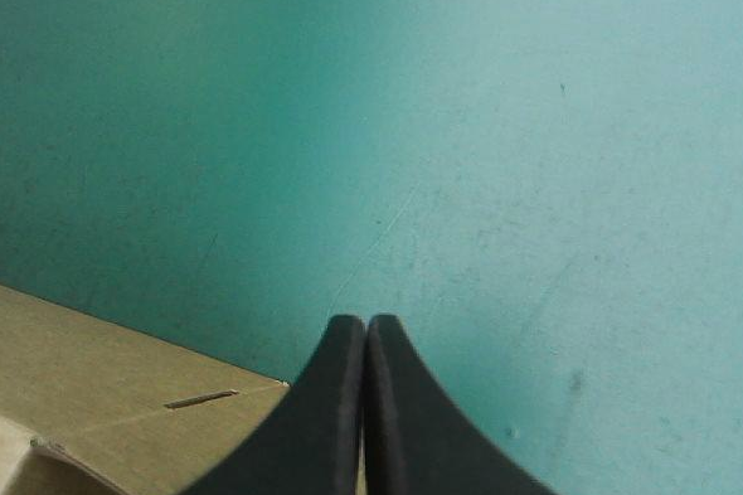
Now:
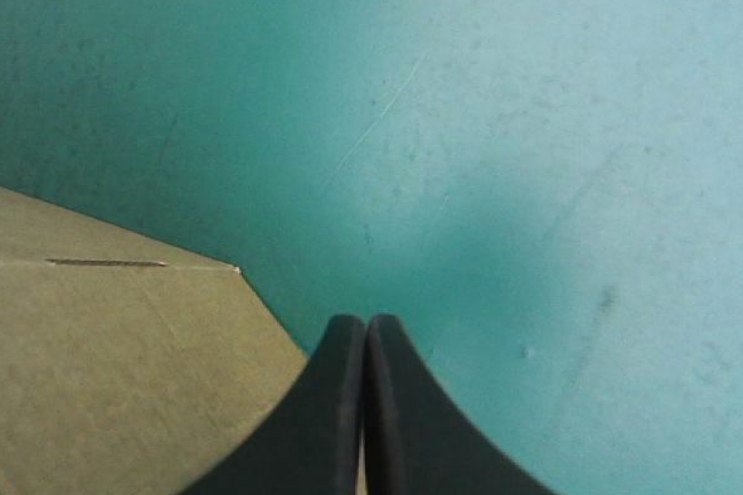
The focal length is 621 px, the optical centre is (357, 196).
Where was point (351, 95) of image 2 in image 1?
[360, 216]
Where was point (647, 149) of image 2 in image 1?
[597, 257]
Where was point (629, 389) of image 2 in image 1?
[601, 462]
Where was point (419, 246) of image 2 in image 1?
[419, 340]
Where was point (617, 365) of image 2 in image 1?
[590, 441]
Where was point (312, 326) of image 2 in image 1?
hidden
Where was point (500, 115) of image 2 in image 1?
[480, 231]
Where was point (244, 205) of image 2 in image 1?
[270, 309]
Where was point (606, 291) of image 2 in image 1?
[575, 375]
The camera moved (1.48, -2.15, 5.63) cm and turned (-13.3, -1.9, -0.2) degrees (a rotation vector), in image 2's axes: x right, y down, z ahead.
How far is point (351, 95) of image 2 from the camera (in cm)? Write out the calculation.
Match in image 1: (360, 216)
Lens distortion: small
With the camera's turn undone = (360, 216) rotated by (13.3, 1.9, 0.2) degrees = (381, 70)
Disparity in x = 381 - 351 = 30 px
Pixels from centre = 381 - 357 = 24 px
Depth = (focal length × move right - pixels from centre × move ahead) / disparity = (621 × 1.48 - 24 × 5.63) / 30 = (919.08 - 135.12) / 30 = 783.96 / 30 = 26.1 cm
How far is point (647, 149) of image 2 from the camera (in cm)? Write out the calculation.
Match in image 1: (597, 257)
Lens distortion: small
With the camera's turn undone = (597, 257) rotated by (13.3, 1.9, 0.2) degrees = (622, 113)
Disparity in y = 113 - 149 = -36 px
Pixels from centre = 113 - 196 = -83 px
Depth = (focal length × move down - pixels from centre × move ahead) / disparity = (621 × (-2.15) - (-83) × 5.63) / (-36) = (-1335.15 - (-467.29)) / (-36) = -867.86 / (-36) = 24.1 cm
